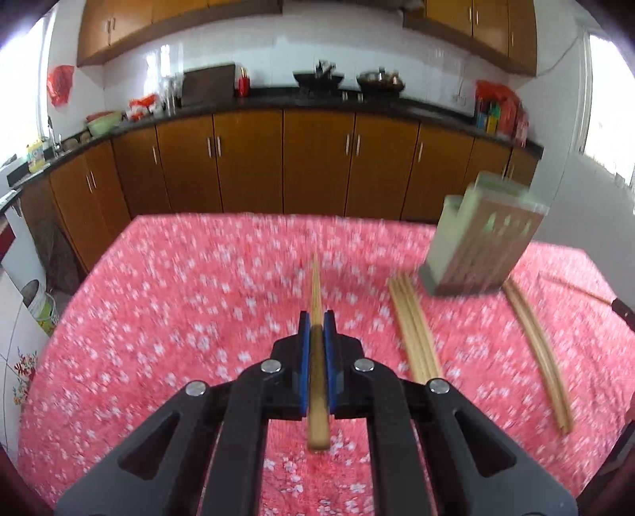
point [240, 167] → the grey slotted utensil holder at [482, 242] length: 1.32 m
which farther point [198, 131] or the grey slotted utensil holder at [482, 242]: point [198, 131]
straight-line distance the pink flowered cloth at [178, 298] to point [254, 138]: 1.17 m
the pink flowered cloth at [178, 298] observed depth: 0.25 m
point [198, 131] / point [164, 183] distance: 0.42 m
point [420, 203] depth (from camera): 1.49 m
